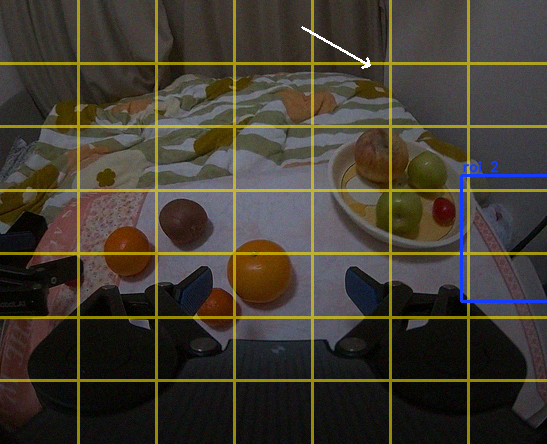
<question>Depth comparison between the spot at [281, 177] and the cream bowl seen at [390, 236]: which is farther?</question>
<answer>the spot at [281, 177]</answer>
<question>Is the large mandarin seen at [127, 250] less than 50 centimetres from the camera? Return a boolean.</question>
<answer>true</answer>
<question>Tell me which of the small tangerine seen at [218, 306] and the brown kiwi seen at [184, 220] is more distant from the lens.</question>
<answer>the brown kiwi</answer>
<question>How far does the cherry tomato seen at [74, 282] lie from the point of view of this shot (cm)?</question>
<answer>about 23.5 centimetres</answer>
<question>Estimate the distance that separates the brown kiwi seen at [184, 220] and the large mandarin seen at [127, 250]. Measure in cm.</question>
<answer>about 7.2 centimetres</answer>
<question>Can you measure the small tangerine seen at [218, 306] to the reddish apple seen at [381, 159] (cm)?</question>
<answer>about 23.8 centimetres</answer>
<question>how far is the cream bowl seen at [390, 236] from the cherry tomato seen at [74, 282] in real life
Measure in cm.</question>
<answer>about 36.8 centimetres</answer>
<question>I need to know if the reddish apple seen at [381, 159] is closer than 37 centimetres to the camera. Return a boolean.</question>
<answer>true</answer>
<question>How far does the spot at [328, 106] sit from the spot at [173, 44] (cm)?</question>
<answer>about 88.9 centimetres</answer>
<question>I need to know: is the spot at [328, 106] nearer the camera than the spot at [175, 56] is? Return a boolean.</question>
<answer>true</answer>
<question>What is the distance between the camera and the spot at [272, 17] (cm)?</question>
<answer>about 102.1 centimetres</answer>
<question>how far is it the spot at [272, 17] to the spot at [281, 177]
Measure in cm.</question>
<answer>about 115.3 centimetres</answer>
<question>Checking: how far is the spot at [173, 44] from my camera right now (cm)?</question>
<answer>about 103.3 centimetres</answer>
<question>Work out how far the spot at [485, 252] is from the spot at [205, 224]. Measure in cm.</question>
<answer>about 34.6 centimetres</answer>
